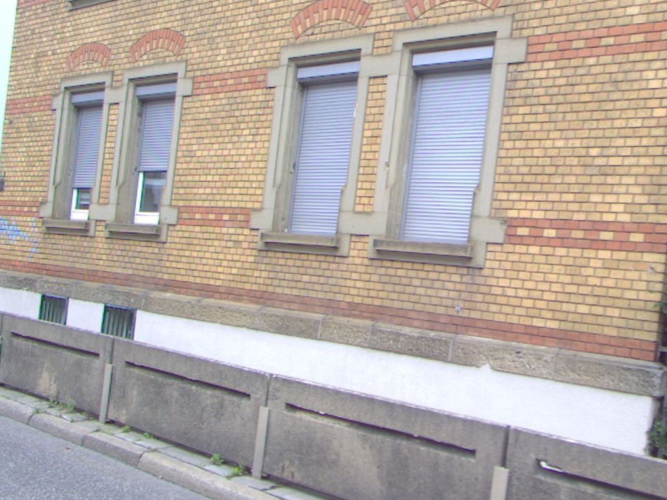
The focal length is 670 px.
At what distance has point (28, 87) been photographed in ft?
40.3

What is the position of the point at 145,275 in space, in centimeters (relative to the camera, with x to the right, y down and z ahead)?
(-244, 36, 964)

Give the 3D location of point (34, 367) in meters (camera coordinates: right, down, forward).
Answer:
(-3.08, 1.22, 7.71)

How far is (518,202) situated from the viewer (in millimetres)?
6000

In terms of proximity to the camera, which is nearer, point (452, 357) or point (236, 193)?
point (452, 357)

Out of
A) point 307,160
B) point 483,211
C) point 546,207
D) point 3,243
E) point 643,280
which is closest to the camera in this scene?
point 643,280

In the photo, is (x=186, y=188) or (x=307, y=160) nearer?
(x=307, y=160)

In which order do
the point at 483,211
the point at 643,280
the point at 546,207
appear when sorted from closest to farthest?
the point at 643,280 < the point at 546,207 < the point at 483,211

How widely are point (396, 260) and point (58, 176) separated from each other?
265 inches

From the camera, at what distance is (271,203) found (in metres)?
8.17

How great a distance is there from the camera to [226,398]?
5.66 metres

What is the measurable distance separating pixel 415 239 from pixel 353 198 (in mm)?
815

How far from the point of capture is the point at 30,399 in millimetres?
7609

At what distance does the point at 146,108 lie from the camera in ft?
34.4

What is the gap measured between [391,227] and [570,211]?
6.56 feet

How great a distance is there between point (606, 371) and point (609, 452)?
25.0 inches

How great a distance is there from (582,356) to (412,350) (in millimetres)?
1714

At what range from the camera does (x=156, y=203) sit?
425 inches

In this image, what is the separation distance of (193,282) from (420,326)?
3.51 meters

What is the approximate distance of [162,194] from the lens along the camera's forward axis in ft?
35.8

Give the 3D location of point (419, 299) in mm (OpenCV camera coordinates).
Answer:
(851, 471, 6606)

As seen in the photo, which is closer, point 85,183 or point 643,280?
point 643,280

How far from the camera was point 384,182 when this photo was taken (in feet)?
23.2
